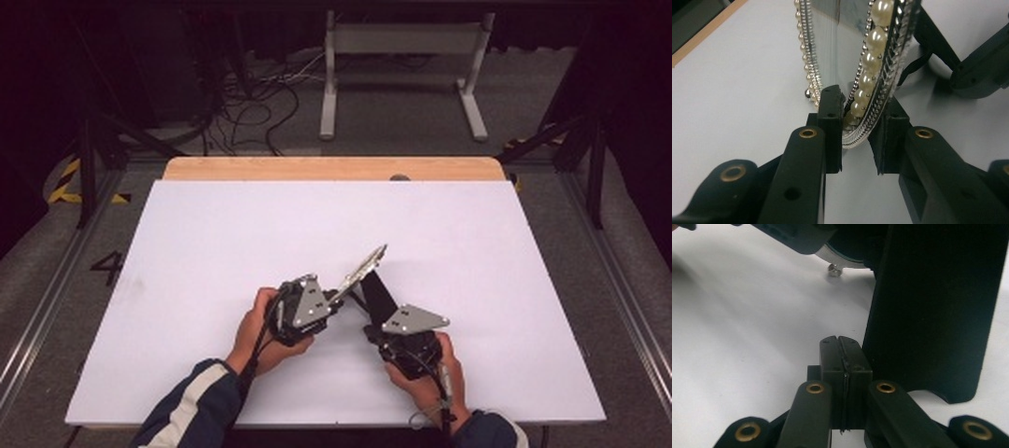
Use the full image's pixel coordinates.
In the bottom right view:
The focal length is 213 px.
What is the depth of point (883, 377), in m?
0.094
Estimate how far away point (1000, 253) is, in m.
0.099
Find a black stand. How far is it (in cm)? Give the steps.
Location: (935, 307)
Edges: (874, 291), (993, 316)
Apparent span = √((993 - 874)² + (316 - 291)²) = 122 px
Real span ≈ 6.3 cm
Depth = focal length × real span / apparent span = 213 × 6.3 / 122 = 11.0 cm
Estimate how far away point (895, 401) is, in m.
0.063
